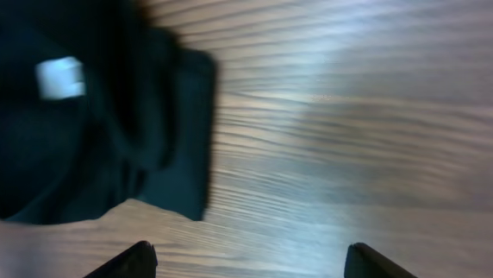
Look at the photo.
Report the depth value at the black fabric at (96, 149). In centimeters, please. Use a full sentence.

The distance from the camera to the black fabric at (96, 149) is 27.2 centimeters.

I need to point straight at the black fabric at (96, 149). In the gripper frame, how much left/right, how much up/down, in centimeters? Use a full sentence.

The in-plane displacement from the gripper axis to the black fabric at (96, 149) amounts to 15.2 centimeters left and 3.8 centimeters down.

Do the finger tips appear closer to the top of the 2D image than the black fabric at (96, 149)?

No.

